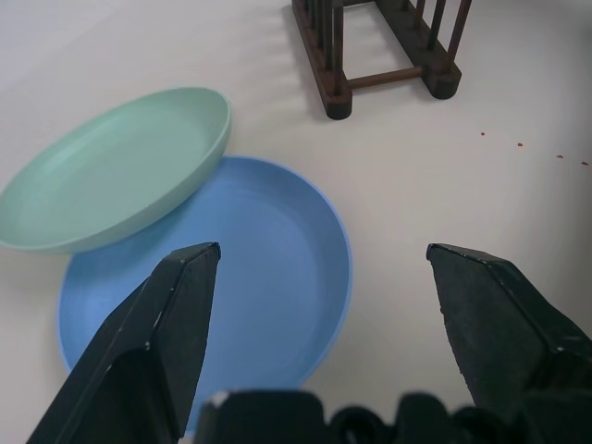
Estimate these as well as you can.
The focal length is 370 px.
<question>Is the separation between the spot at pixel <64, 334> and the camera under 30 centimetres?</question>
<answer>Yes.</answer>
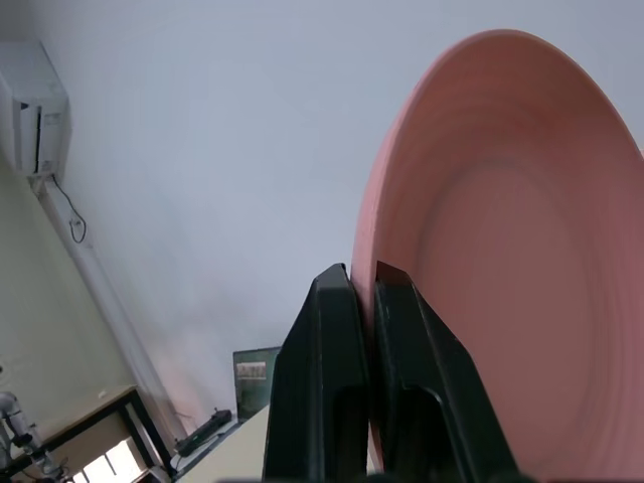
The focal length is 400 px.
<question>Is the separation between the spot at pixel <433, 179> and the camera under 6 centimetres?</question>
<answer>No.</answer>
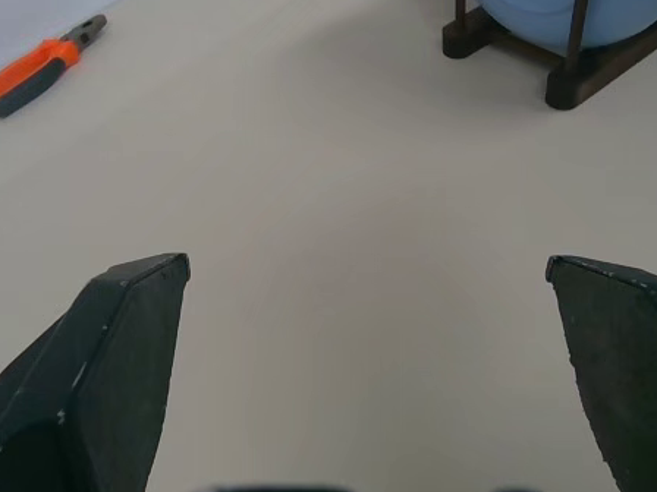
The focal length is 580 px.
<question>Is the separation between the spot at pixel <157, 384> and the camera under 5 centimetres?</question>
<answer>No.</answer>
